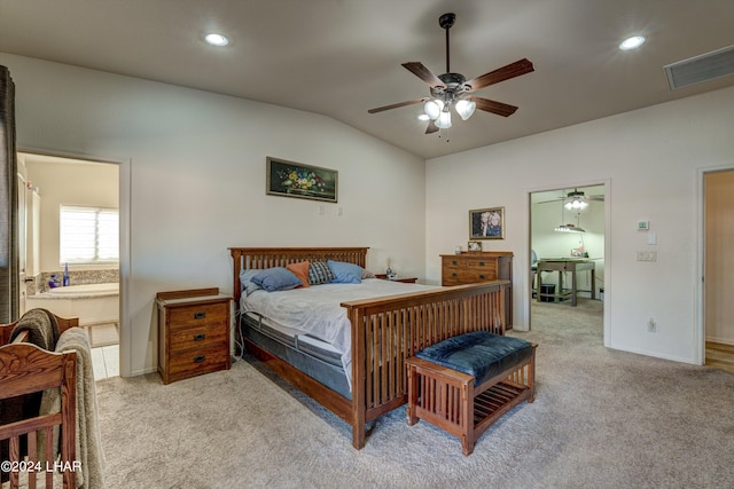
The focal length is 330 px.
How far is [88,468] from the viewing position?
4.18 feet

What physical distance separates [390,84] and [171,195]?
2579 mm

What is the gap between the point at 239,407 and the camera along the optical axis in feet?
8.70

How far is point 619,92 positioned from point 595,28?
4.55 ft

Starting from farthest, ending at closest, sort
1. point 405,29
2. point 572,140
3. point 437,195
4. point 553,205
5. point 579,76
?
point 553,205, point 437,195, point 572,140, point 579,76, point 405,29

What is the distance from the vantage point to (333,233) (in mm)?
4840

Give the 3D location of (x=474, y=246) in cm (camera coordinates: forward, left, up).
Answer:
(545, -177, -4)

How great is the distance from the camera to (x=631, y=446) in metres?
2.12

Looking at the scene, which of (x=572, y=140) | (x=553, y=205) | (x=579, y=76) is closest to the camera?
(x=579, y=76)

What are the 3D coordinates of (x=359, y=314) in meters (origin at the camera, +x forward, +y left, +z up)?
(2.08, 0.05, -0.44)

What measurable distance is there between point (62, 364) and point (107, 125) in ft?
9.29

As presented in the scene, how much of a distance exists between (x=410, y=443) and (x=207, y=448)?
1.31 m

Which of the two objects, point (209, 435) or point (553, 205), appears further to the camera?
point (553, 205)

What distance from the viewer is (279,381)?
10.3 feet

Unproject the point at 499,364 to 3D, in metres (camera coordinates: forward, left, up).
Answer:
(2.33, -0.94, -0.85)

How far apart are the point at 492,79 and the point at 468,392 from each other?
2.07m

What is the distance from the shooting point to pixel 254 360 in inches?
145

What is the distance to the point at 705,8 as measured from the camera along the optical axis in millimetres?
2230

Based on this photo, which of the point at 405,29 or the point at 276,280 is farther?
the point at 276,280

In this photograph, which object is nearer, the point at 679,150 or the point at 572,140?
the point at 679,150

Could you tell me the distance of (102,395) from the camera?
9.38 ft

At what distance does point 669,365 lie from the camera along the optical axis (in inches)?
138

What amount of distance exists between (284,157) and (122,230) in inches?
78.3
